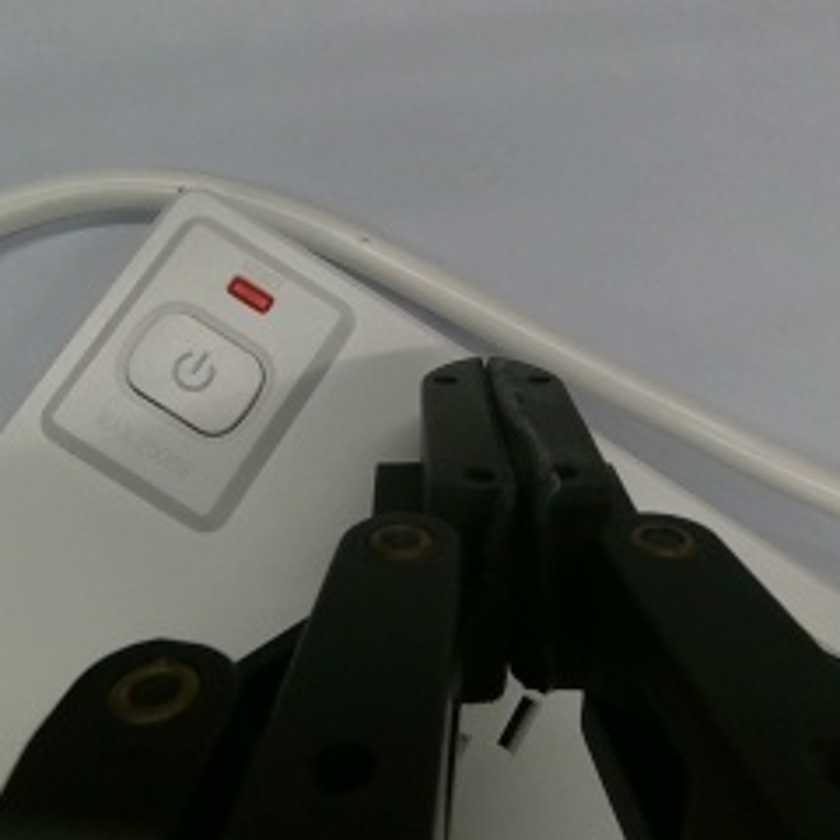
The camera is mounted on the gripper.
What is the position of the switch expressed in the camera frame? Axes: x right, y down, z forward. Answer in millimeters.
Answer:
(-34, -7, 106)
Report x, y, z in millimeters for the white power strip, relative to the camera, with axes x right, y down, z forward.
Answer:
(-40, 14, 104)
